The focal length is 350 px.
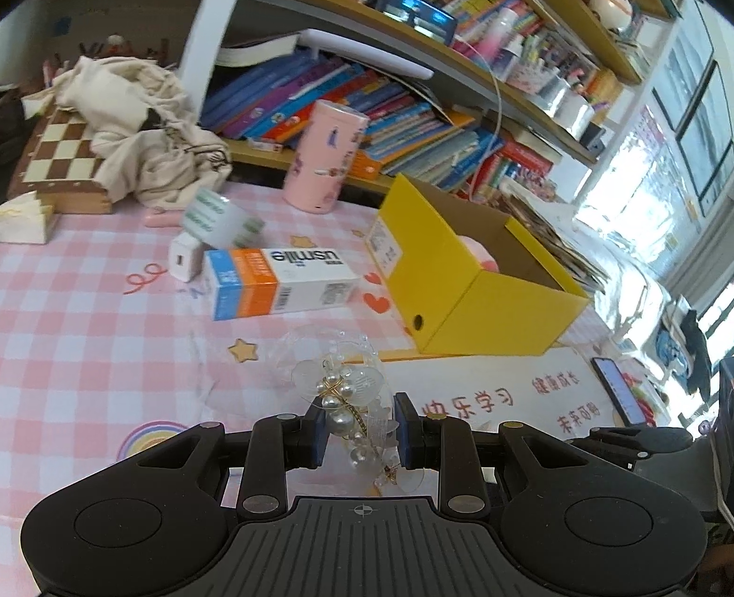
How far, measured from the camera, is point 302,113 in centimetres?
56.0

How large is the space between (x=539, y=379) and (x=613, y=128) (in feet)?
2.581

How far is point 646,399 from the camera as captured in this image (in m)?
0.553

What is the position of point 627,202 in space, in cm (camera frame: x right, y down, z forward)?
(141.5, -54.5, 147.2)

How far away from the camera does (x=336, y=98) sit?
22.19 inches

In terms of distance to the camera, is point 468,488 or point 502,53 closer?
point 468,488

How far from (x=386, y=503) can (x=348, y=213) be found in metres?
0.553

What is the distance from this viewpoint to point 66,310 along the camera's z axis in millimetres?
225

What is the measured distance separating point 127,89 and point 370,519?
460 millimetres

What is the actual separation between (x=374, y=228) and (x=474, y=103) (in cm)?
55.9

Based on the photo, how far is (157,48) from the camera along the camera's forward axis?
0.464 metres

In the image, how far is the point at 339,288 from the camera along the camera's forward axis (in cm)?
36.1

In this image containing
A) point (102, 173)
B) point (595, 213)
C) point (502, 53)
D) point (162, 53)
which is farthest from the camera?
point (595, 213)

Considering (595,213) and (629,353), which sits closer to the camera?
(629,353)

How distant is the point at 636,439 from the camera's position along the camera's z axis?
0.550 feet

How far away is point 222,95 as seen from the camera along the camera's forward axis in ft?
1.595

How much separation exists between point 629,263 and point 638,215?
30.1cm

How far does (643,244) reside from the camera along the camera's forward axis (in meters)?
1.870

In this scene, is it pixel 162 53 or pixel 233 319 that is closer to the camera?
pixel 233 319

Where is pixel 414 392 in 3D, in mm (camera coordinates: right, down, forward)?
(46, 91, 331)

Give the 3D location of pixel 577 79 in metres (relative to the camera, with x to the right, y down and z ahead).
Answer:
(0.452, -0.480, 0.545)

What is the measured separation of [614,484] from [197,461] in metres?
0.095

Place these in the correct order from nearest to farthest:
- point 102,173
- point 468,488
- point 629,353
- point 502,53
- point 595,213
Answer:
point 468,488 < point 102,173 < point 502,53 < point 629,353 < point 595,213
